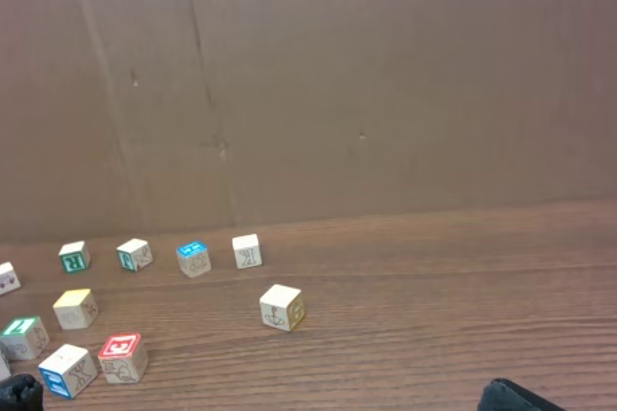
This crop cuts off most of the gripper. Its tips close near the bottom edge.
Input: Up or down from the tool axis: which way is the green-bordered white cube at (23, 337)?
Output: down
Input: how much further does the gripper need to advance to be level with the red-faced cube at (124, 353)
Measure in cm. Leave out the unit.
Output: 22.0
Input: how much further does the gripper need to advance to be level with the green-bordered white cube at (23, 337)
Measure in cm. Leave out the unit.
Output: 26.7
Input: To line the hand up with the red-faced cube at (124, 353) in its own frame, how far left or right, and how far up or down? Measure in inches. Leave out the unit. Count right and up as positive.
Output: (-4.9, -6.6)
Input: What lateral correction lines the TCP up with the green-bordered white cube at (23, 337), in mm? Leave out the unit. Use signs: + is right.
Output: -241
